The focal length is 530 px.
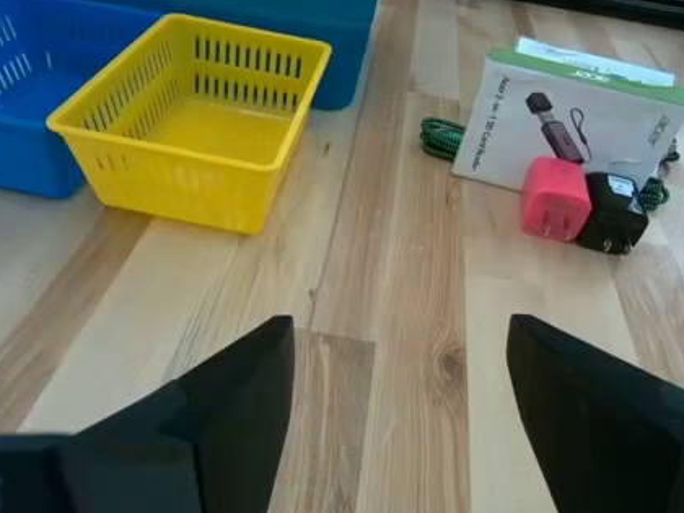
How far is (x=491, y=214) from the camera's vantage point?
33.0 centimetres

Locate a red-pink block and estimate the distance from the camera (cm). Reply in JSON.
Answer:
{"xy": [556, 196], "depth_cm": 29.2}

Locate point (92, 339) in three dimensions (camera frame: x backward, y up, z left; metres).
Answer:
(-0.235, -0.036, 0.110)

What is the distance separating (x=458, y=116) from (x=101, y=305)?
0.976 ft

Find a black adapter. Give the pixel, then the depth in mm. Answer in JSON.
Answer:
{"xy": [616, 220], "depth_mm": 291}

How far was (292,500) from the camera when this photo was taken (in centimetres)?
19.4

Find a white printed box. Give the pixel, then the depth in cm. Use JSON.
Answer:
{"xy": [575, 113], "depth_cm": 30.1}

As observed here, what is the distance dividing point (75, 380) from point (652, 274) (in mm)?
308

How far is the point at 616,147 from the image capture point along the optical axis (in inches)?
12.15

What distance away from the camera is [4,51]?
1.153 ft

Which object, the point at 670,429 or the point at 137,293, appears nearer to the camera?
the point at 670,429

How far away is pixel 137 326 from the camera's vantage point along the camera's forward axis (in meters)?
0.242

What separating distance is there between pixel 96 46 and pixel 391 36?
0.275m

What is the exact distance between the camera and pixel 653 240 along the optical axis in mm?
329

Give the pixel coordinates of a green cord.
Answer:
[442,135]

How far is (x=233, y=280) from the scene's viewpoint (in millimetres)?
268

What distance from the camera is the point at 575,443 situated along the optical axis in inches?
3.10

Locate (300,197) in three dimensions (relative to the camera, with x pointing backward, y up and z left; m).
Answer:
(-0.321, 0.036, 0.025)

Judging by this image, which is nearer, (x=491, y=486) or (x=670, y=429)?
(x=670, y=429)

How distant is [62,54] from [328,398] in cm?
32.0

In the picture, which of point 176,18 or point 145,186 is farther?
point 176,18
